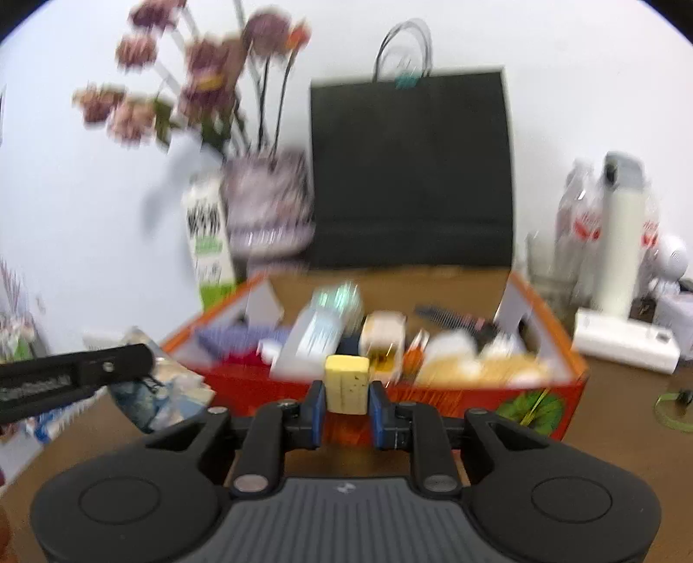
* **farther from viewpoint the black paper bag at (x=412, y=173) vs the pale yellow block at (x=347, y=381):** The black paper bag
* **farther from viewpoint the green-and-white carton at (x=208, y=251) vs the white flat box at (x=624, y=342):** The green-and-white carton
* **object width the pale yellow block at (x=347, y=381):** 2 cm
